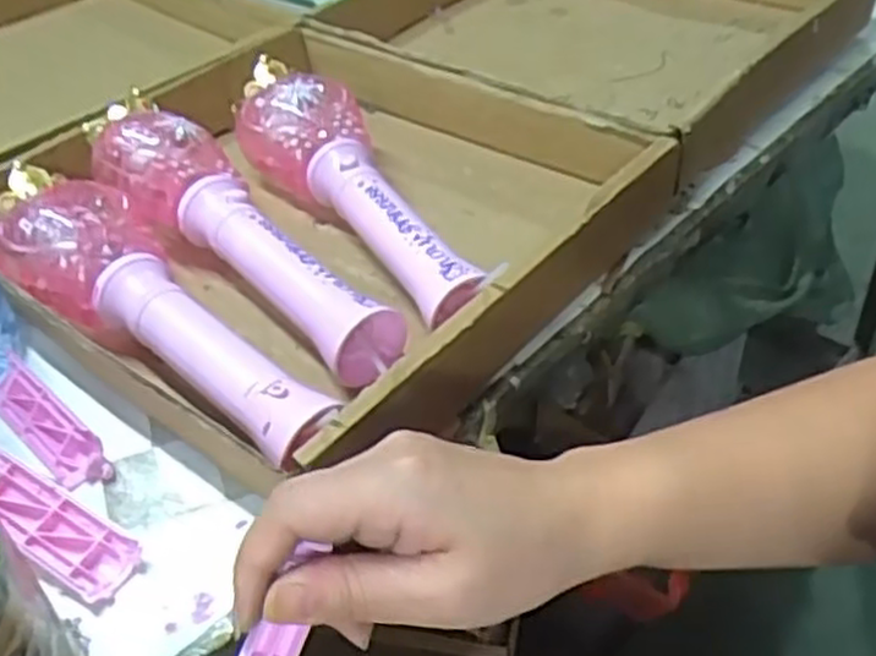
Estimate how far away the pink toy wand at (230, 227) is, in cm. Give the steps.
Edges: (107, 115), (398, 358)
Actual size ≈ 24.6 cm
Size in pixels = sqrt((398 - 107)^2 + (358 - 115)^2) = 379 px
Focal length ≈ 890 px
Depth = focal length * actual size / size in pixels = 890 * 24.6 / 379 = 57.8 cm
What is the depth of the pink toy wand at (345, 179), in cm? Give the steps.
Edges: (250, 79), (479, 291)
Actual size ≈ 21.3 cm
Size in pixels = sqrt((479 - 250)^2 + (291 - 79)^2) = 312 px
Depth = focal length * actual size / size in pixels = 890 * 21.3 / 312 = 60.8 cm
